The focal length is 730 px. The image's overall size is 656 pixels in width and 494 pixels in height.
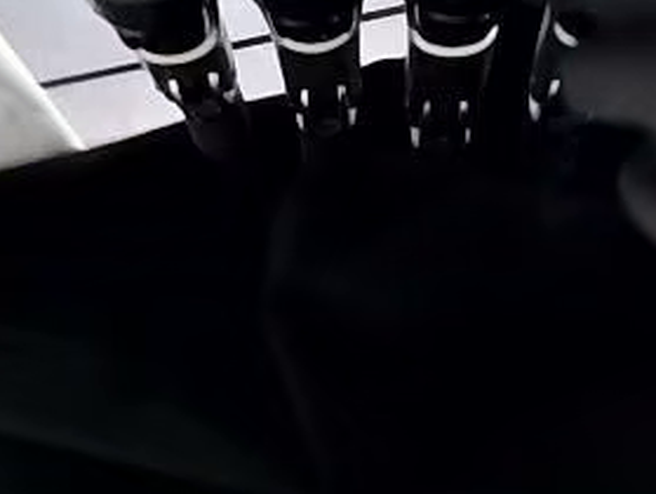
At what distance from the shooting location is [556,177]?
0.494 feet

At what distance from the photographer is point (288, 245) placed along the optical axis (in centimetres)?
15.5

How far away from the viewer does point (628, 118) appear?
66 millimetres

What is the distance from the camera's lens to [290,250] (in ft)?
0.508

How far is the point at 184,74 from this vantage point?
136 mm

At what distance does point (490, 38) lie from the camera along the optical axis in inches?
5.10

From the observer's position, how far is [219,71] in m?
0.141

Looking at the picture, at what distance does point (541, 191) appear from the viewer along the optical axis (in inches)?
5.92
